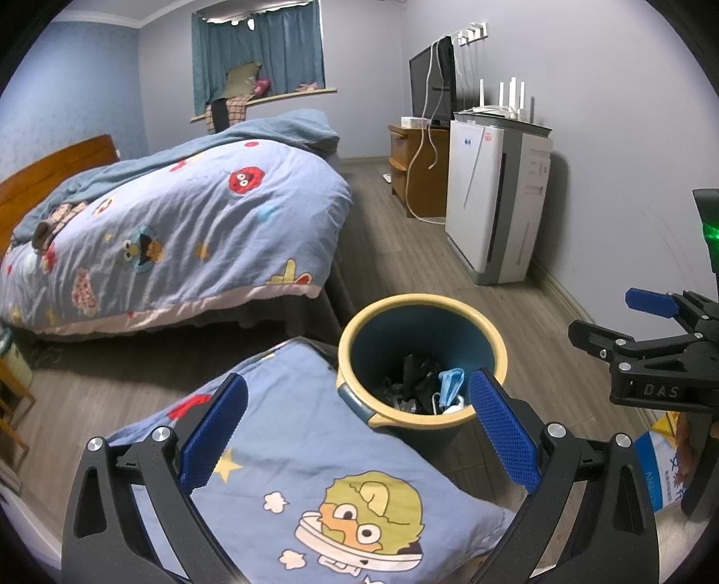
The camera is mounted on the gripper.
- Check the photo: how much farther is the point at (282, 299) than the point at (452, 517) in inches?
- 14.0 inches
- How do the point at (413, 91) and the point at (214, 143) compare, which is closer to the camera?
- the point at (214, 143)
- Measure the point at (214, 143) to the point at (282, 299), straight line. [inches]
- 19.4 inches
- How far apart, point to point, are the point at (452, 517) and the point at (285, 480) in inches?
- 8.1 inches
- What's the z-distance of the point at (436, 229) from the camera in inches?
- 52.4 inches
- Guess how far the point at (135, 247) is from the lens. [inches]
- 19.6 inches
